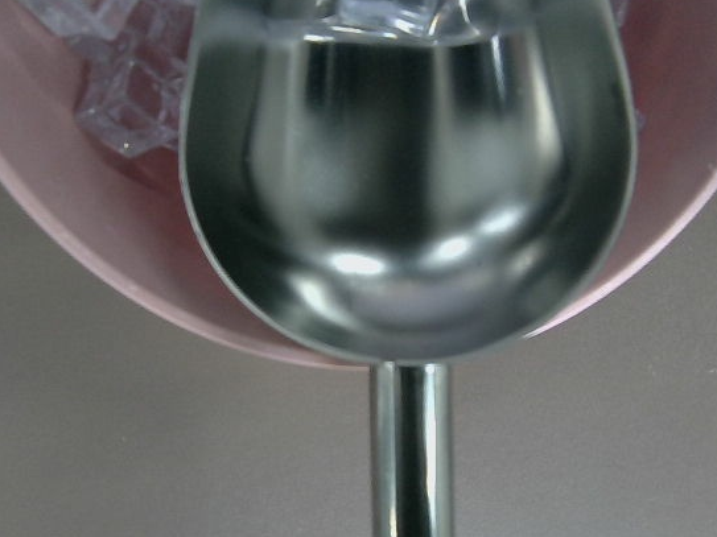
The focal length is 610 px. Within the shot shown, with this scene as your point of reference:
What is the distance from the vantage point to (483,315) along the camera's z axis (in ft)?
0.423

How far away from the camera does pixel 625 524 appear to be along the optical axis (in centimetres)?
25.9

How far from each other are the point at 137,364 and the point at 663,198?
0.187m

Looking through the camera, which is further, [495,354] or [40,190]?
[495,354]

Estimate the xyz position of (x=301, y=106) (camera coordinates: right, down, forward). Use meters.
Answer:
(-0.013, -0.037, 0.140)

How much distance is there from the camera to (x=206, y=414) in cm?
23.5

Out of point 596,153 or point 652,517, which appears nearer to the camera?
point 596,153

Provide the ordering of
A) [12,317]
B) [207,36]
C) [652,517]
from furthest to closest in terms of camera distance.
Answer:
[652,517] > [12,317] > [207,36]

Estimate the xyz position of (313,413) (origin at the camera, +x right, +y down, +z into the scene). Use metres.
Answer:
(-0.018, 0.057, 0.239)

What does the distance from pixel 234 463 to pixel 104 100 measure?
14.1 centimetres

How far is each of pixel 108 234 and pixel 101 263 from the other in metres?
0.013

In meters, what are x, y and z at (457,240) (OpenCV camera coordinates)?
(0.022, -0.006, 0.136)

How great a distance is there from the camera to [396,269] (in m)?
0.134

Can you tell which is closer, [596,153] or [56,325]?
[596,153]

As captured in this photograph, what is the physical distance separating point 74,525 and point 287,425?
0.090m

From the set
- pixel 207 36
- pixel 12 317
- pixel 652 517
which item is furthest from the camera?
pixel 652 517

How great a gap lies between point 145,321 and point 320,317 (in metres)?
0.124

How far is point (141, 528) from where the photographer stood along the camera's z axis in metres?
0.237

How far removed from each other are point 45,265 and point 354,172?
0.143 metres

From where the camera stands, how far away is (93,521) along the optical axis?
23.5 cm

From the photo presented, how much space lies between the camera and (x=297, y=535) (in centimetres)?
24.4

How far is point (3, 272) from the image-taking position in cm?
22.1

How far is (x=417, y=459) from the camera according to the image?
113 millimetres
